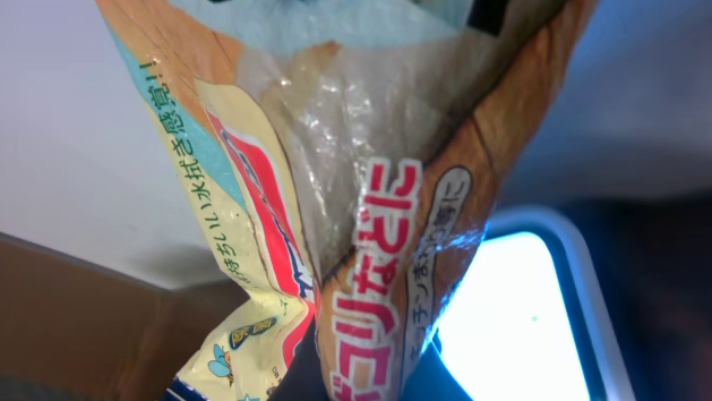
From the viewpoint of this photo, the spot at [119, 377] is 28.6 in away.
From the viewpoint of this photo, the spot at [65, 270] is 28.1 in away.
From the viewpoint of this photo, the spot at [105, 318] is 29.0 in away.
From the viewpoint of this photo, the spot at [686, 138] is 7.2 in away.
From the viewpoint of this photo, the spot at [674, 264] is 7.9 in away.
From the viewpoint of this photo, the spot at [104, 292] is 29.3 in away.
